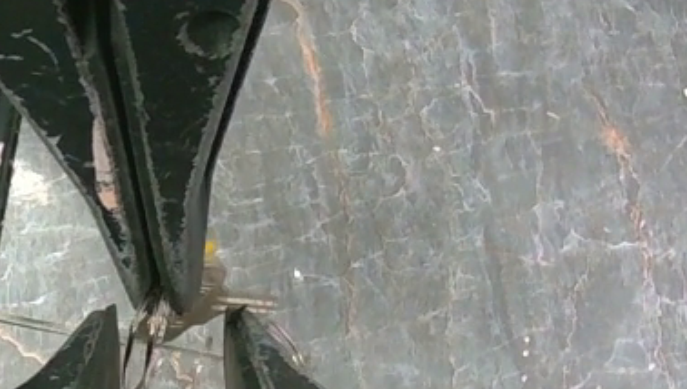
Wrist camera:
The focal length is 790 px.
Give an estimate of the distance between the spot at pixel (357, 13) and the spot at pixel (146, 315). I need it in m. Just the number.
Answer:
0.339
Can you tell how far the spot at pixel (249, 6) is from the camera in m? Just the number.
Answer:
0.098
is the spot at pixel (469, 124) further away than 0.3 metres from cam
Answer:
Yes
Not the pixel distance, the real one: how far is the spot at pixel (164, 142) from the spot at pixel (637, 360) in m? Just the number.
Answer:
0.408
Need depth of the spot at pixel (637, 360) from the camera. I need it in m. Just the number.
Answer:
0.468
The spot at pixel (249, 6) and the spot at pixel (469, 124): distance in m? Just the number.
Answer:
0.380
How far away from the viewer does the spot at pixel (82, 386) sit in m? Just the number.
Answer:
0.097
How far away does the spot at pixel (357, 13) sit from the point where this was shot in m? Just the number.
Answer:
0.464
